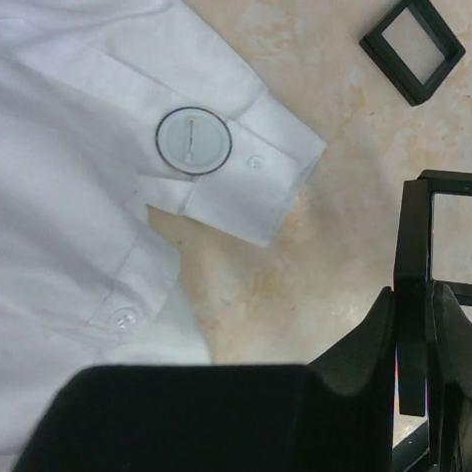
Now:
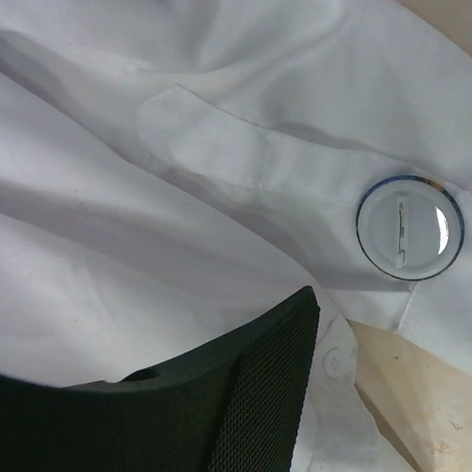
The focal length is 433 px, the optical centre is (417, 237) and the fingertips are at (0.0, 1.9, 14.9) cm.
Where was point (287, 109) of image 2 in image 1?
[120, 47]
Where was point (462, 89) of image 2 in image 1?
[230, 64]
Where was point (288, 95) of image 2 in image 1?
[123, 38]
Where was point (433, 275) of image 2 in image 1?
[211, 171]
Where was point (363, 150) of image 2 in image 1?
[167, 87]
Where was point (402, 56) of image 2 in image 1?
[197, 38]
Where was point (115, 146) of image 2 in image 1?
out of view
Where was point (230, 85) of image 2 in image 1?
[78, 23]
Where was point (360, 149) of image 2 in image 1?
[165, 86]
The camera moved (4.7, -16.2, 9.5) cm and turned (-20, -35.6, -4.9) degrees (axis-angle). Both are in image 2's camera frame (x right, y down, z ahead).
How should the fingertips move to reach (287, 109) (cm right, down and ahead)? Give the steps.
Match in image 1: (120, 47)
Lens distortion: small
Without the rotation = (120, 47) rotated by (20, 35.6, 4.9) degrees = (424, -128)
Shift in y = -128 - 109 = -237 px
Pixels from centre = -128 - 237 = -365 px
Depth = (focal length * move down - pixels from centre * move ahead) / shift = (433 * (-16.2) - (-365) * 9.5) / (-237) = (-7014.6 - (-3467.5)) / (-237) = -3547.1 / (-237) = 15.0 cm
Right of the camera = (x - centre x) * depth / focal length = (287 - 417) * 15.0 / 433 = -4.5 cm
Down from the camera = (y - centre y) * depth / focal length = (109 - 237) * 15.0 / 433 = -4.4 cm
Offset = (right, down, depth) - fingertips = (-4.5, -4.4, 15.0) - (0.0, 1.9, 14.9) = (-4.5, -6.3, 0.1) cm
Between the fingers? no
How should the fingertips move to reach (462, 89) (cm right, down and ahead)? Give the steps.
Match in image 1: (230, 64)
Lens distortion: small
Without the rotation = (230, 64) rotated by (20, 35.6, 4.9) degrees = (529, -140)
Shift in y = -140 - 89 = -229 px
Pixels from centre = -140 - 237 = -377 px
Depth = (focal length * move down - pixels from centre * move ahead) / shift = (433 * (-16.2) - (-377) * 9.5) / (-229) = (-7014.6 - (-3581.5)) / (-229) = -3433.1 / (-229) = 15.0 cm
Right of the camera = (x - centre x) * depth / focal length = (462 - 417) * 15.0 / 433 = 1.6 cm
Down from the camera = (y - centre y) * depth / focal length = (89 - 237) * 15.0 / 433 = -5.1 cm
Offset = (right, down, depth) - fingertips = (1.6, -5.1, 15.0) - (0.0, 1.9, 14.9) = (1.6, -7.0, 0.1) cm
Between the fingers? no
